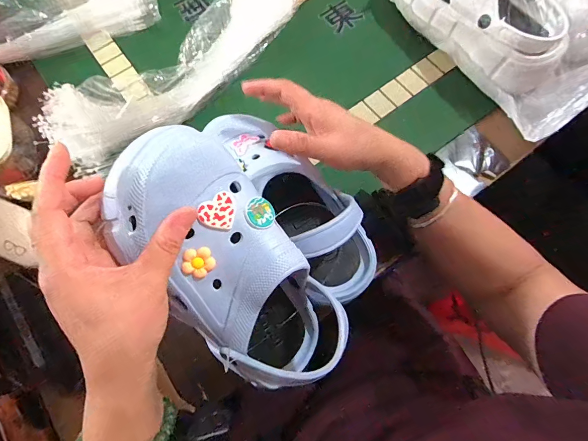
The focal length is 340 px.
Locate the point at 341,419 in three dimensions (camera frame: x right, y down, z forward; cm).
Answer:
(5.8, 24.5, 43.1)

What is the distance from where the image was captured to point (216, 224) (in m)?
0.245

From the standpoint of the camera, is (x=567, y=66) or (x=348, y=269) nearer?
(x=348, y=269)

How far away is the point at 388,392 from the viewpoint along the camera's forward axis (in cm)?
43.8

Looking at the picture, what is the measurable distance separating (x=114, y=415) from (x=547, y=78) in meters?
0.578

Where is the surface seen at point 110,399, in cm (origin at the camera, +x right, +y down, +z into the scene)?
(-11.3, 11.0, 21.1)

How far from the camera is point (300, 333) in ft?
1.130

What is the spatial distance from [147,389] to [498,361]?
35.7 centimetres

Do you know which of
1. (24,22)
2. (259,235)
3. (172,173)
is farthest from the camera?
(24,22)

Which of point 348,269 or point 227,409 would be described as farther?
point 227,409

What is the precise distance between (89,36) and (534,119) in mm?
658

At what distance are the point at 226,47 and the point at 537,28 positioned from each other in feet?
1.354

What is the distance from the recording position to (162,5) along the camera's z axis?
21.39 inches

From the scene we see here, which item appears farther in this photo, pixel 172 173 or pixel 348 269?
pixel 348 269

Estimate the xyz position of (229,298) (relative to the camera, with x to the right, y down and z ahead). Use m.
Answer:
(-0.050, 0.060, 0.263)

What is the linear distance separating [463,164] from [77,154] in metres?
0.512

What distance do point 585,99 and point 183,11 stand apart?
59.2 centimetres

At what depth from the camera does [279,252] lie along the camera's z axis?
0.880 ft

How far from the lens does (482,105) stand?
490 mm

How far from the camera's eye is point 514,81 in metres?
0.441

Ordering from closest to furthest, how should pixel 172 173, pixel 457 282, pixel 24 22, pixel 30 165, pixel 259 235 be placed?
1. pixel 172 173
2. pixel 259 235
3. pixel 457 282
4. pixel 30 165
5. pixel 24 22

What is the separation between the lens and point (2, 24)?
498 mm

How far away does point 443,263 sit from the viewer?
401 mm
